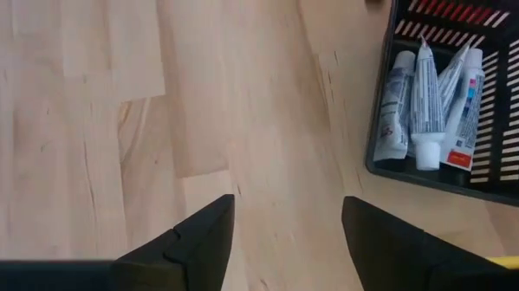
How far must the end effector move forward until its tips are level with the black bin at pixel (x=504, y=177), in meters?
0.088 meters.
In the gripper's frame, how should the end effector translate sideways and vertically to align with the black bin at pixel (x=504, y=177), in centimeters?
Right 16.0 centimeters; down 2.8 centimeters.
